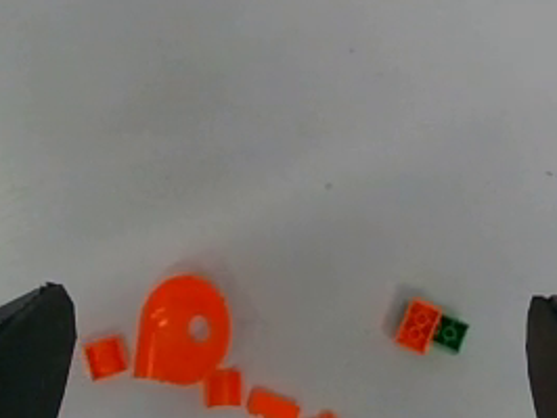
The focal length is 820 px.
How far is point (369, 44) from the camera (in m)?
0.42
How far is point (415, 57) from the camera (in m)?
0.43
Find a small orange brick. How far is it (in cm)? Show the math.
Position in the image: (271, 404)
Edges: (247, 397), (298, 417)
Apparent span = sqrt((298 - 247)^2 + (417 - 397)^2) = 55 px
Physical span: about 2.6 cm
Distance = focal length * physical span / apparent span = 820 * 2.6 / 55 = 38.8 cm
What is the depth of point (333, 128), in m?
0.41
